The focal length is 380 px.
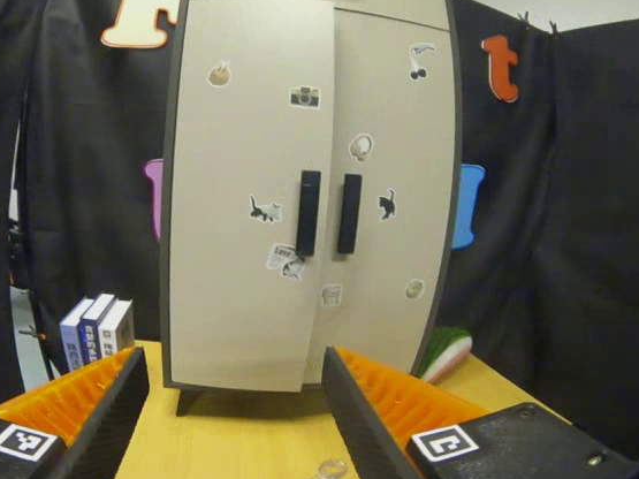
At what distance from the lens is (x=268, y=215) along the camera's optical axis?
52.9 cm

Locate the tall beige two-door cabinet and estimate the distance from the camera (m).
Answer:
[310,174], 0.509 m

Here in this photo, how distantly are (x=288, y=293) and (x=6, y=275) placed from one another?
2.265 ft

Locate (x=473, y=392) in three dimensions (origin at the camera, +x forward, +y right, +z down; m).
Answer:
(0.836, 0.426, 0.460)

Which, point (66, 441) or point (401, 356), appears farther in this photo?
point (401, 356)

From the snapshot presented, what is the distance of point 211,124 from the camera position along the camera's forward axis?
1.605 ft

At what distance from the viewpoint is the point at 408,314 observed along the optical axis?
0.65 m

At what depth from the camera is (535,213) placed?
42.42 inches

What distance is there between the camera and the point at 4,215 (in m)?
0.62

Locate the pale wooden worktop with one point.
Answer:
(217, 476)

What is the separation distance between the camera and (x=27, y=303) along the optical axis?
0.74 meters

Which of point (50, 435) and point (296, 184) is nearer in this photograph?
point (50, 435)

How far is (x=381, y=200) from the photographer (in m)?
0.58

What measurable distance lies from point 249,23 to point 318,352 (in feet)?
2.03

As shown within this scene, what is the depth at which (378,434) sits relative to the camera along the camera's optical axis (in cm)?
9.4

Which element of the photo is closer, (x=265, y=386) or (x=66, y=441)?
(x=66, y=441)

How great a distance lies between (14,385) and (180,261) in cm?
72.7

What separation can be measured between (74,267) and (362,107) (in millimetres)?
818

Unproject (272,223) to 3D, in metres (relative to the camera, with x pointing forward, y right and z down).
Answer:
(0.534, -0.069, -0.025)
